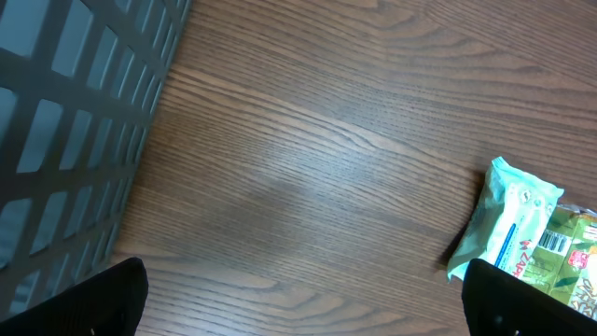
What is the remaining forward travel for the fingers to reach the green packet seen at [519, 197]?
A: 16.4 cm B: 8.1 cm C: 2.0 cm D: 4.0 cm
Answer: A
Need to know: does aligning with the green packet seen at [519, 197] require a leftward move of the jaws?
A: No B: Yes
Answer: A
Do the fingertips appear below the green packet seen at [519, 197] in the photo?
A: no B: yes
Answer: B
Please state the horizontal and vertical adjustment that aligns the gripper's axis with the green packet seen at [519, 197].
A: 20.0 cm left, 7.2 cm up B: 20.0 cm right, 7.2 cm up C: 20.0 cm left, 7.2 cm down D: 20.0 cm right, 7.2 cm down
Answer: D
